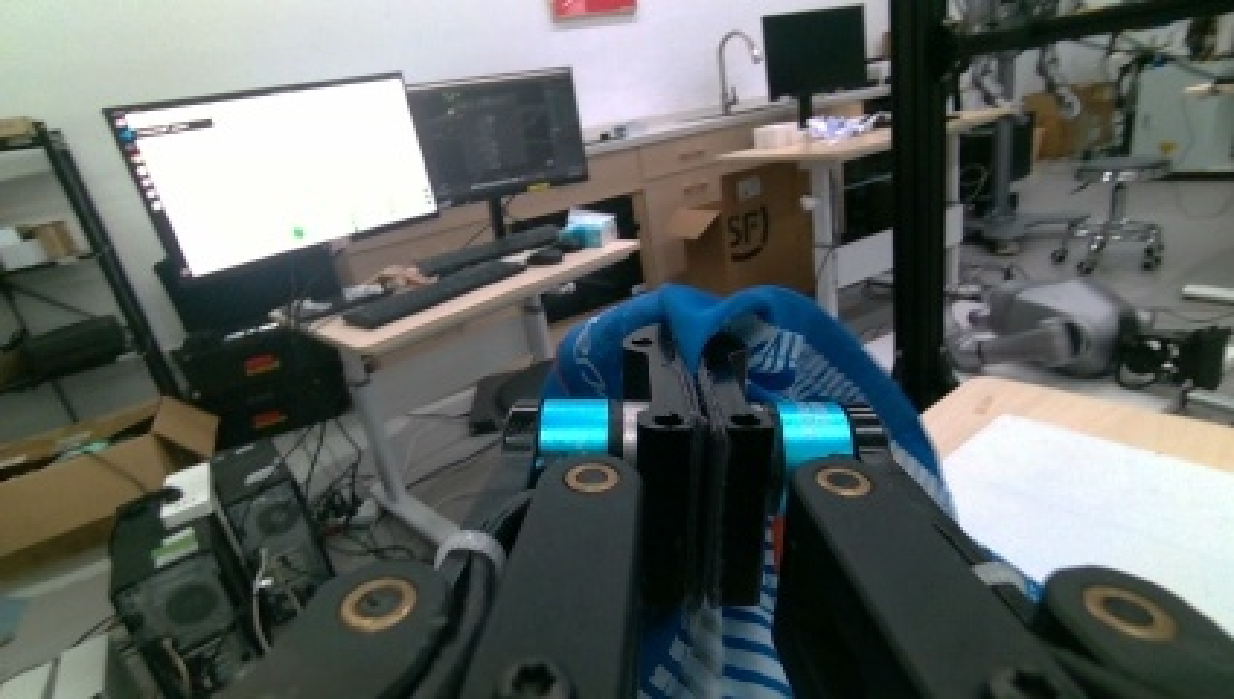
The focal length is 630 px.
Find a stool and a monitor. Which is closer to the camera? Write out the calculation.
Stool: at (1136, 167), depth ≈ 256.1 cm
Monitor: at (275, 170), depth ≈ 138.0 cm
Comparison: 138.0 < 256.1
Closer to the camera: monitor
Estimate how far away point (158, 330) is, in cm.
244.7
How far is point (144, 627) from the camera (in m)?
1.111
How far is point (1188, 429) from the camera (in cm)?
56.6
